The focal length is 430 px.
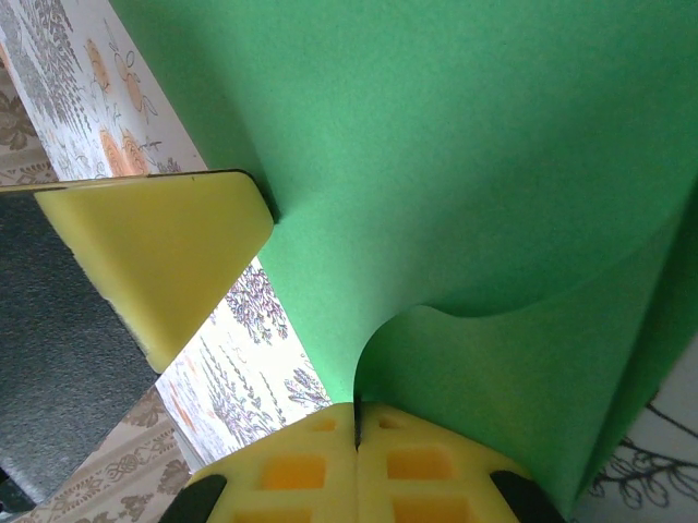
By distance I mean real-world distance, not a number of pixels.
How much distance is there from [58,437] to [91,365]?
1.4 cm

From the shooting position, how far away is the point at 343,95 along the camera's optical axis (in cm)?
6.4

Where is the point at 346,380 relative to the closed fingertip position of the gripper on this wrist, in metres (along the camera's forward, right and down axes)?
(0.011, -0.003, -0.006)

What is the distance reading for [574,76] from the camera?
39mm

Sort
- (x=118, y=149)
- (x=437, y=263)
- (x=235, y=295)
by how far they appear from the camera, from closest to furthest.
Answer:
1. (x=437, y=263)
2. (x=235, y=295)
3. (x=118, y=149)

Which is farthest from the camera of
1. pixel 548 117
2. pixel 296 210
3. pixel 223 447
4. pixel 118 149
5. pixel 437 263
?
pixel 223 447

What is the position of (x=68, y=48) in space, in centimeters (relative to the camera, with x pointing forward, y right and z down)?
(19.2, -13.0, -9.7)

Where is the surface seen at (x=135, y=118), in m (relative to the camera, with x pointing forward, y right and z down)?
(0.153, -0.078, -0.052)

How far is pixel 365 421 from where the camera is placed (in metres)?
0.079

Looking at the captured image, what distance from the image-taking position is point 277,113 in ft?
0.263

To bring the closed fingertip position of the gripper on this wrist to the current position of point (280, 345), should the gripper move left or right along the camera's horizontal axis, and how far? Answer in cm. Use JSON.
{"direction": "left", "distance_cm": 2.3}

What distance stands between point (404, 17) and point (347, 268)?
0.147 ft

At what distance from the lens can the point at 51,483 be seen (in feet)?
0.243

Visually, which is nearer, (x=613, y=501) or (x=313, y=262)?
(x=613, y=501)

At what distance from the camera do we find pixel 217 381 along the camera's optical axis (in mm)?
231

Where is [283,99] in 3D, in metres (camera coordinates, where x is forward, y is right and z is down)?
(0.077, -0.013, -0.029)

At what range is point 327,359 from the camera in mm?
107

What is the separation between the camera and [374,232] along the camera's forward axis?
72mm

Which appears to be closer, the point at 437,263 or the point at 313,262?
the point at 437,263

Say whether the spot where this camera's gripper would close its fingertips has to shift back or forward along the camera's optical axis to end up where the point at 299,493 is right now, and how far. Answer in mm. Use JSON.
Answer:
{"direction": "back", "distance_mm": 35}

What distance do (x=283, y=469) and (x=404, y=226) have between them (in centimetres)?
4.4

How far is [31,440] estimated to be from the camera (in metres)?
0.071

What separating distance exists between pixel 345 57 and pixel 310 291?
5.3cm

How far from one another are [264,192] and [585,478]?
0.079 metres

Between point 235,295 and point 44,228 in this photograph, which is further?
point 235,295

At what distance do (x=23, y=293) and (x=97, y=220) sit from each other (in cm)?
1.6

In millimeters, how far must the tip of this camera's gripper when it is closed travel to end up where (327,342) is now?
20
